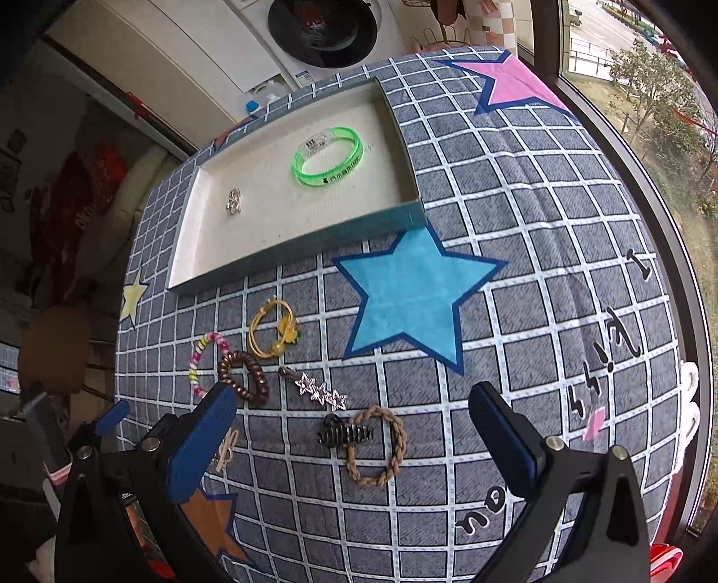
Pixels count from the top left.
<question>Depth of the spot at pixel 215,318 minus depth of the spot at pixel 559,165?</question>
<answer>approximately 9.9 centimetres</answer>
<question>Compute the depth of the spot at pixel 456,215 in camera coordinates.</question>
<answer>approximately 20.1 centimetres</answer>
<question>What's the camera depth reading for the spot at pixel 422,243?</question>
<answer>approximately 20.6 centimetres</answer>
<question>Check the photo: how much farther is the spot at pixel 125,298 than the spot at pixel 258,503?</question>
<answer>approximately 19.3 centimetres</answer>
<question>Checking: how far is the spot at pixel 351,301 from my camera right now?</question>
<answer>approximately 21.7 centimetres</answer>
<question>how far is the spot at pixel 559,165 from the spot at pixel 422,243 in real life</question>
<answer>approximately 15.9 centimetres</answer>
